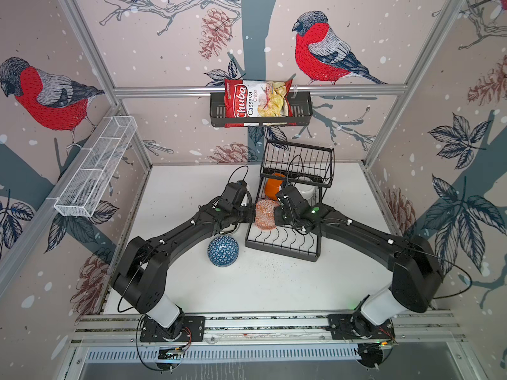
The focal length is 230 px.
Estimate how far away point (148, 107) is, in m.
1.023
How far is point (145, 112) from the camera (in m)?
1.050
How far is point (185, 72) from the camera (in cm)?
91.3
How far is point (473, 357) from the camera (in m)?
0.706
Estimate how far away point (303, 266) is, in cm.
88.5
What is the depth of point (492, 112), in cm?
61.9
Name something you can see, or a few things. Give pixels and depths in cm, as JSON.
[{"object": "red cassava chips bag", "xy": [243, 98], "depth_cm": 87.9}, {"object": "aluminium mounting rail", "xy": [239, 327], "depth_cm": 76.0}]
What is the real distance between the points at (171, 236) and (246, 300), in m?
0.452
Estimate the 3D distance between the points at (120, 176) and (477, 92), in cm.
129.4
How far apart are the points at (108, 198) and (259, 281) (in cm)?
69.7
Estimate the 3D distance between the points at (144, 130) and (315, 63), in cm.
82.0
